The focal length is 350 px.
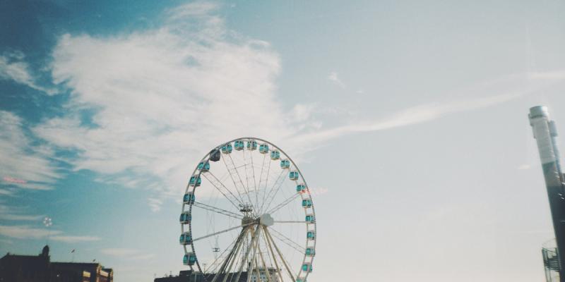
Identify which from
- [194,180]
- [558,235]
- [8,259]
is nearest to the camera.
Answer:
[558,235]

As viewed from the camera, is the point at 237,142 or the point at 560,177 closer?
the point at 560,177

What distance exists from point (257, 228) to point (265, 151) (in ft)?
30.5

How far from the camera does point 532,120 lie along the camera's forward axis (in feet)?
94.0

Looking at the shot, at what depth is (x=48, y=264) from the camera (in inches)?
2477

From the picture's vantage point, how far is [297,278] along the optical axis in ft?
123

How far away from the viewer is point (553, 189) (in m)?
25.5

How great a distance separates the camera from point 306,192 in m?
41.3

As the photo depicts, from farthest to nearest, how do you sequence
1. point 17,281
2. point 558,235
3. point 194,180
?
point 17,281 > point 194,180 > point 558,235

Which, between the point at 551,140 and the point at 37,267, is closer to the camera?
the point at 551,140

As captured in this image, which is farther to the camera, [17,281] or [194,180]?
[17,281]

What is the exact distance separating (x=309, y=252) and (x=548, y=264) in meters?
21.6

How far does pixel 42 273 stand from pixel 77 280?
857 cm

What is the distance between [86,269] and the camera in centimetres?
7131

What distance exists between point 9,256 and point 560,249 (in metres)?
76.2

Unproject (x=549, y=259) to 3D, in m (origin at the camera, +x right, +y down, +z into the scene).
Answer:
(20.44, 9.10, 26.44)

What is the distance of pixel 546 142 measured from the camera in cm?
2748

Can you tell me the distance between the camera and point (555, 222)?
24.8m

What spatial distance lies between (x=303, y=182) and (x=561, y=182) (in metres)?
24.3

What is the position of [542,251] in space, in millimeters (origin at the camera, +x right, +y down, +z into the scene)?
(20454, 8687, 27172)

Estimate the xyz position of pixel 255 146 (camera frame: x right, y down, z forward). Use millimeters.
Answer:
(-3143, 694, 39969)

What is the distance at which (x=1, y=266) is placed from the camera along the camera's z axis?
50969mm

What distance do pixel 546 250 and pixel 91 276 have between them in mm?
77077
